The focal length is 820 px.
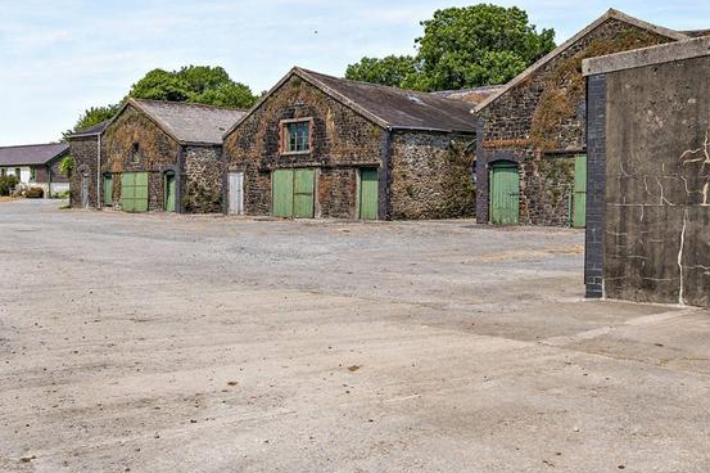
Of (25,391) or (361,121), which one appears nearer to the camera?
(25,391)

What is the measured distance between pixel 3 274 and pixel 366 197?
21.3 metres

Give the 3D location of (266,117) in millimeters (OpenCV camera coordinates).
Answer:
(-4180, -5627, 39241)

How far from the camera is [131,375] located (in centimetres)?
692

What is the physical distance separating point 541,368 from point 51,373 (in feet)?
13.7

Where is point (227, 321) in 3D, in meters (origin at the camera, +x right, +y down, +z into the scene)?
(-1.47, 0.99, 9.57)

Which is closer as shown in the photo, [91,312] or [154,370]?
[154,370]

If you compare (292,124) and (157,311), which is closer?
(157,311)

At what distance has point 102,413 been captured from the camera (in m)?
5.83

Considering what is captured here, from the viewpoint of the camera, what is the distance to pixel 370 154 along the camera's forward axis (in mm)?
33990

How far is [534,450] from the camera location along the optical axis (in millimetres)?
4887

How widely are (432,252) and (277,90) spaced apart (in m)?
20.8

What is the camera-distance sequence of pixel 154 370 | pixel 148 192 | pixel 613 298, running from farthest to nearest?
1. pixel 148 192
2. pixel 613 298
3. pixel 154 370

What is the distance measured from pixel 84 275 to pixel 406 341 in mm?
7875

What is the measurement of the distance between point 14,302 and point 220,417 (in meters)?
6.52

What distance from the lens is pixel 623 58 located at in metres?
11.0

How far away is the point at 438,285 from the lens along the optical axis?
13.1m

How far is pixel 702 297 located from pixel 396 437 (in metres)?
6.47

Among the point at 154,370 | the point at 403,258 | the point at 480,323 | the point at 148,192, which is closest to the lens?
the point at 154,370

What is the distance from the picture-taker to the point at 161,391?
6414 mm

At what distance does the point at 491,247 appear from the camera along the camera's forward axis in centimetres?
2107

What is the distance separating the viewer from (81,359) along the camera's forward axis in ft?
24.9

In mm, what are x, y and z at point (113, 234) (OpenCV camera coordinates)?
(-7592, -57, 26173)
